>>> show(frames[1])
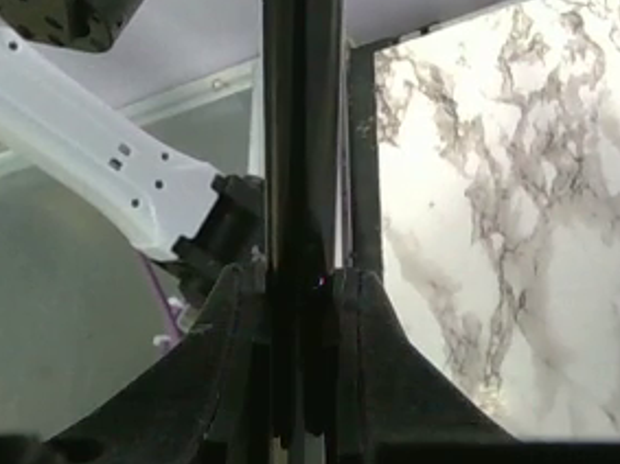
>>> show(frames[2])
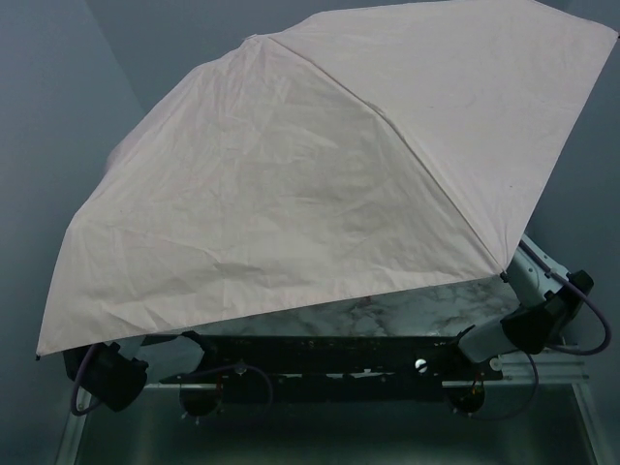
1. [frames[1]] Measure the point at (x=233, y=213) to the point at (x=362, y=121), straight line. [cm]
Approximately 21.7 cm.
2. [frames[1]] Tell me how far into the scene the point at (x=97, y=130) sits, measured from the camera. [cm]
Roughly 51.9 cm.
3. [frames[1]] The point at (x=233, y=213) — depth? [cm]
Looks like 56.6 cm.
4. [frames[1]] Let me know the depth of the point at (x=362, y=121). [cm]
Around 74.2 cm.
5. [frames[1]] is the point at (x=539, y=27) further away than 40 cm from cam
yes
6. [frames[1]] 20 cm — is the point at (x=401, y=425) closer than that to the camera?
yes
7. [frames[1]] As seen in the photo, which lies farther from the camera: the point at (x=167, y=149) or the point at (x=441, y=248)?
The point at (x=441, y=248), I'd say.
